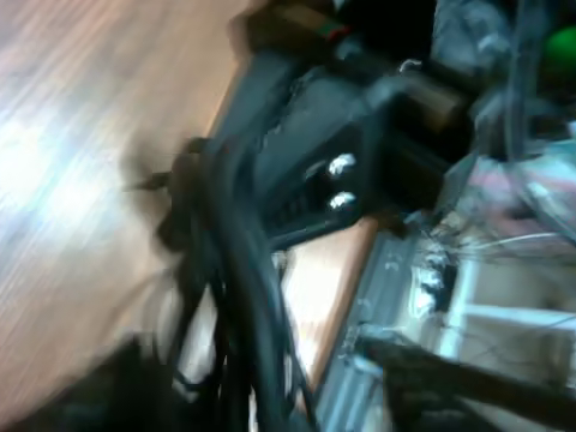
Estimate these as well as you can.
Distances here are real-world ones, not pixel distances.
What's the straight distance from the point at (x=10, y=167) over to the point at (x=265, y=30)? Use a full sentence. The real-world distance between the point at (x=10, y=167) and the point at (x=265, y=30) is approximately 23.7 centimetres.
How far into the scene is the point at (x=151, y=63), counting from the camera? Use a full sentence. From the lens, the point at (x=151, y=63) is about 32.9 centimetres away.
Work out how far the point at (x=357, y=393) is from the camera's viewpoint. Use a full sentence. The point at (x=357, y=393) appears at a camera distance of 38.4 centimetres.
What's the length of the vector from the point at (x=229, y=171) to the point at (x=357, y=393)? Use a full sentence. distance from the point at (x=229, y=171) to the point at (x=357, y=393) is roughly 33.6 centimetres
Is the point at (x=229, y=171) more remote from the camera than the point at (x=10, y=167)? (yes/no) no
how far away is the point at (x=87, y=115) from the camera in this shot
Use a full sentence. Along the camera's viewing axis, the point at (x=87, y=115) is 30.0 centimetres out.
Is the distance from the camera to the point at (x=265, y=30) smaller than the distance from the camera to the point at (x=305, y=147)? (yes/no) no
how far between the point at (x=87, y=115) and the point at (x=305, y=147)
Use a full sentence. Taking depth into account, the point at (x=87, y=115) and the point at (x=305, y=147) are 25.3 centimetres apart.
